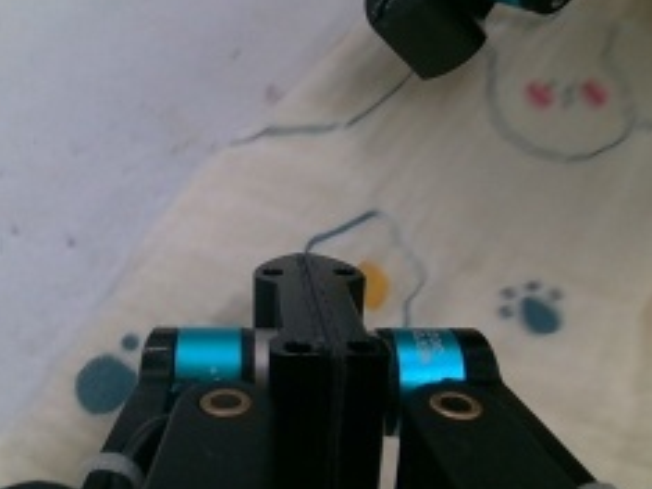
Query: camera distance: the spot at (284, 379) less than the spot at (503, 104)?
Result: yes
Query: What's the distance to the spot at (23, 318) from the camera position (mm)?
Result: 128mm
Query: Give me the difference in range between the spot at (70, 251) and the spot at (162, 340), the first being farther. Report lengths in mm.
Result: 59mm
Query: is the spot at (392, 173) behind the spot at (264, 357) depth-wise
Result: yes
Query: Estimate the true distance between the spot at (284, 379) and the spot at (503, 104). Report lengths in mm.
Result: 145mm
